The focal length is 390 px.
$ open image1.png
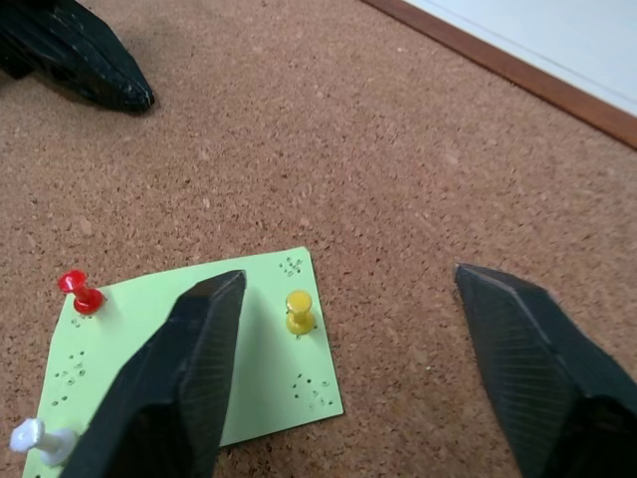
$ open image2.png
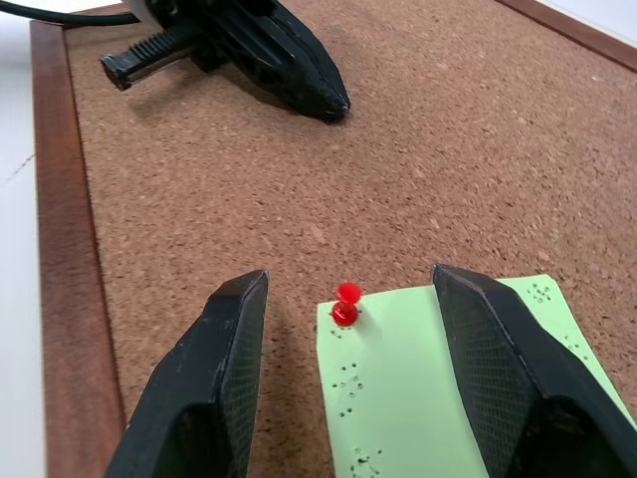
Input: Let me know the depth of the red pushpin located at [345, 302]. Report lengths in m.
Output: 0.103
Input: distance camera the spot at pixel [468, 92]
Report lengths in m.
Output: 0.186
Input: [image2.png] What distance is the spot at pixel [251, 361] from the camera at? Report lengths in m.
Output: 0.088
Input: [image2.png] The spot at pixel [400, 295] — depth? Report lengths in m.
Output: 0.119
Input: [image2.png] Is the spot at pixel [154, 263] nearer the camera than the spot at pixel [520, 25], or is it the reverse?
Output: spot at pixel [154, 263]
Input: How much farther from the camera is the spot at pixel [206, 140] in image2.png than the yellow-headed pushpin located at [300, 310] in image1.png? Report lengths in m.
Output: 0.065
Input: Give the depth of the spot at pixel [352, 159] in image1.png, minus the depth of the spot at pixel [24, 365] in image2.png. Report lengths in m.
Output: 0.034
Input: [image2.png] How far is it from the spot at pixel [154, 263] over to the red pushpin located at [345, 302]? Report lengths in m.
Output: 0.065
